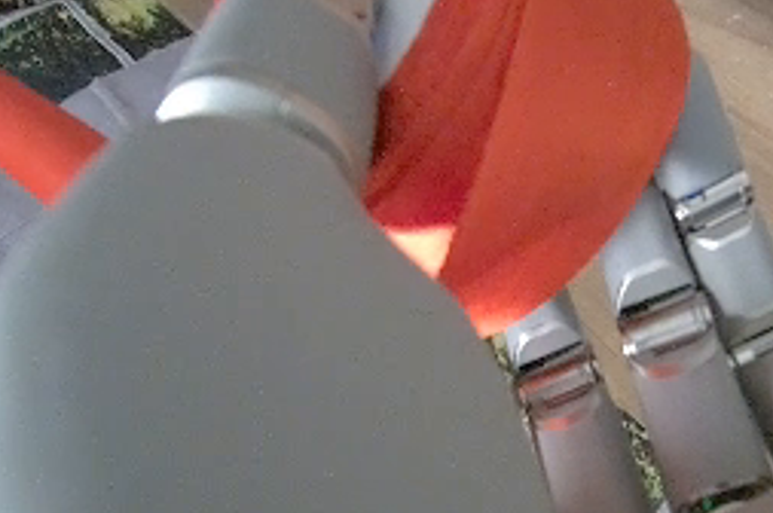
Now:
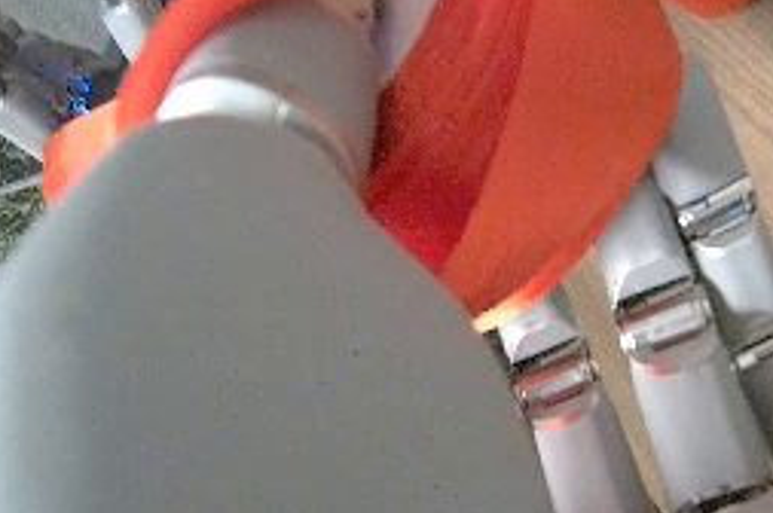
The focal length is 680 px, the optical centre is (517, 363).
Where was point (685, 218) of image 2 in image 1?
moved
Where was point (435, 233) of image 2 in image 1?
moved
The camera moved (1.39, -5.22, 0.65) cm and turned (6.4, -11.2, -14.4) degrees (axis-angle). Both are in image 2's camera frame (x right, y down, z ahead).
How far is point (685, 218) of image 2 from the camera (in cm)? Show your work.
Same point in image 1: it moved, so can't triangulate
Depth by eye ≈ 12.5 cm
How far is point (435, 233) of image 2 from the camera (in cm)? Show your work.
Same point in image 1: it moved, so can't triangulate
Depth by eye ≈ 10.5 cm
